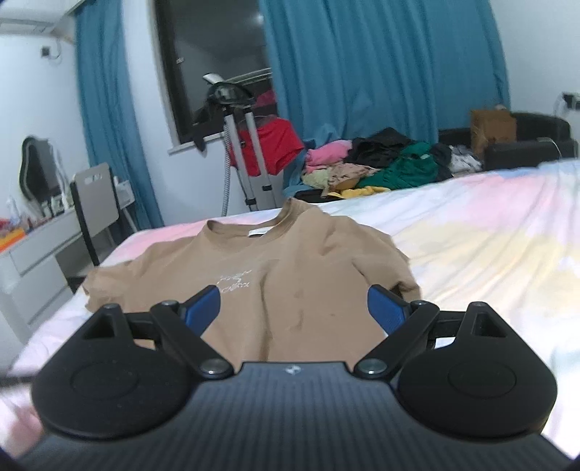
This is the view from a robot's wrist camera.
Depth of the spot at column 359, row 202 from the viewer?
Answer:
0.58m.
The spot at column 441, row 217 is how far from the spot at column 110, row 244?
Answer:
1.93m.
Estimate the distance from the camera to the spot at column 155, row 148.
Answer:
1.71m.
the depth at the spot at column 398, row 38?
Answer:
1.22m.
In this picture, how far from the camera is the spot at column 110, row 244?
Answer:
1.57m.
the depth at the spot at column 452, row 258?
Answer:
0.34m.
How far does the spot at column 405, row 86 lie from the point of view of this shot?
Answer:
1.33m.
